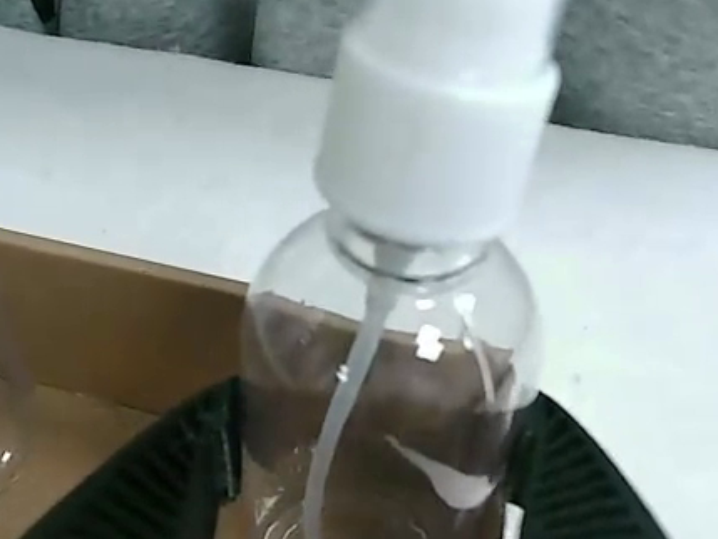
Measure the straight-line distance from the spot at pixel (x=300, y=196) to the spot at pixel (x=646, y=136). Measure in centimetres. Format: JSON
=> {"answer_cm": 15.6}
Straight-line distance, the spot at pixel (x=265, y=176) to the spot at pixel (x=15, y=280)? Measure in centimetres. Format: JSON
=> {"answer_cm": 12.6}
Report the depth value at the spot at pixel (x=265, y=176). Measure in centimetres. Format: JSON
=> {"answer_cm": 28.9}
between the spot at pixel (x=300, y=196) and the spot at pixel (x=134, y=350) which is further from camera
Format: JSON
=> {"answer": "spot at pixel (x=300, y=196)"}
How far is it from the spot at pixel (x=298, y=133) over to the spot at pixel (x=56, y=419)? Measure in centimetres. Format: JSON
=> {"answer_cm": 16.0}
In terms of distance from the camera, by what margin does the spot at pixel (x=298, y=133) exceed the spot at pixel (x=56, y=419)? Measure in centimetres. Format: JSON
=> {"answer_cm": 11.5}
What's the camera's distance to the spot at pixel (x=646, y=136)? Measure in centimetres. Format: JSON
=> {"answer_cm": 33.5}
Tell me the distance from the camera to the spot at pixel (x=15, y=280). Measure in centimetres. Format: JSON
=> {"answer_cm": 17.8}
